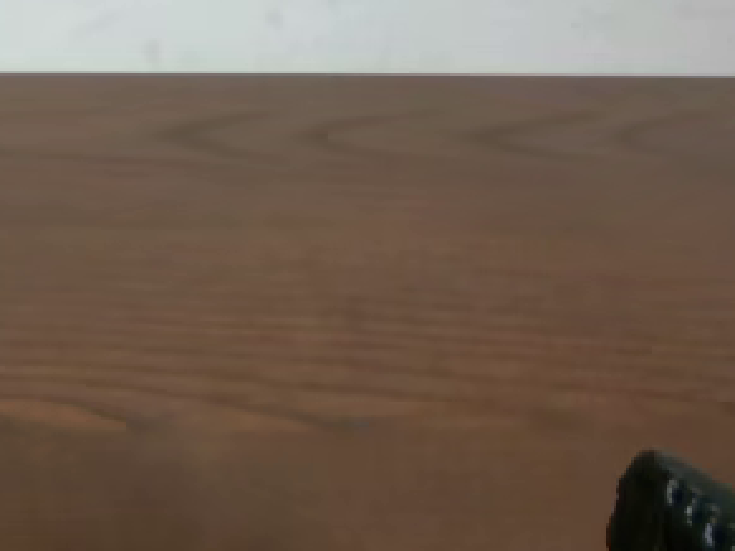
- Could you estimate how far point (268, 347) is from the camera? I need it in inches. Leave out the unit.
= 14
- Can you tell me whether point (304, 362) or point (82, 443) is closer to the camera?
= point (82, 443)
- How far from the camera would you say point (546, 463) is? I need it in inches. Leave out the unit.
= 13
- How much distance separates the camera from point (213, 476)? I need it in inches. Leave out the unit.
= 12
